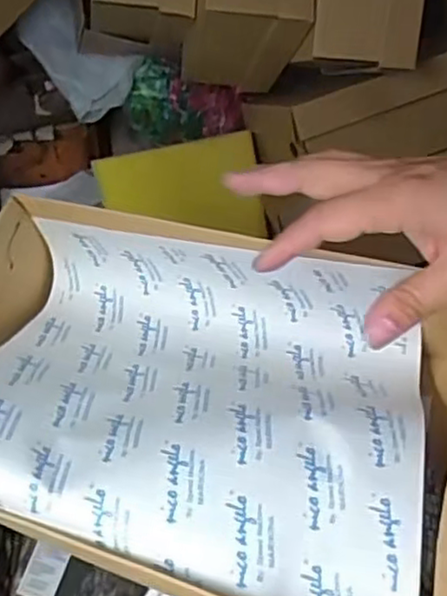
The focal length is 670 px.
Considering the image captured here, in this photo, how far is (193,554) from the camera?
0.350 meters

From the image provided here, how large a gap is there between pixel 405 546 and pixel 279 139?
0.611 meters

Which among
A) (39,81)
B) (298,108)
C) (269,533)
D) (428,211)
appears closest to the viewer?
(428,211)

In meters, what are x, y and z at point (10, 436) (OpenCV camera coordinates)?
(-0.121, 0.078, 0.383)

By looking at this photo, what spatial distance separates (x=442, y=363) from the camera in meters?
0.467

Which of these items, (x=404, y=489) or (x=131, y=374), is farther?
(x=131, y=374)

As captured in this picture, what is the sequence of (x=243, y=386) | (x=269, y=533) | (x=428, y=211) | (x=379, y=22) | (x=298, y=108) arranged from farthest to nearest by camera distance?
(x=379, y=22)
(x=298, y=108)
(x=243, y=386)
(x=269, y=533)
(x=428, y=211)

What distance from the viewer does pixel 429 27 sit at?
0.957 meters

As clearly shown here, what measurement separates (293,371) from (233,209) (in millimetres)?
429

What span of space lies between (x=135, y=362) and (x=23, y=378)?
0.077 meters

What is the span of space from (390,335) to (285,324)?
14.3cm

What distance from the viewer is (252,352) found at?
48.1cm

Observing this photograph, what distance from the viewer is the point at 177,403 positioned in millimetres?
413

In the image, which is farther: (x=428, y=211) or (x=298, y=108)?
(x=298, y=108)

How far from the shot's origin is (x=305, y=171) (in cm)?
35.9

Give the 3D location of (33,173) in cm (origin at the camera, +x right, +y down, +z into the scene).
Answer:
(-31.1, -20.3, 106.8)

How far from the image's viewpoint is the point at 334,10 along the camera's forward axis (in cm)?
143.3

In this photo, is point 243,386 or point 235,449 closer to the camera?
point 235,449

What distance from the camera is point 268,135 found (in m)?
0.887

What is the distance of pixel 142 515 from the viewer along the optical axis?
35.7 centimetres

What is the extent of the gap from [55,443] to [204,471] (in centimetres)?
8.8

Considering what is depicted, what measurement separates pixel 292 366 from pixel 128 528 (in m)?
0.164

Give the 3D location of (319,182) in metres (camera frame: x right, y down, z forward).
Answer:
(0.051, -0.062, 0.356)
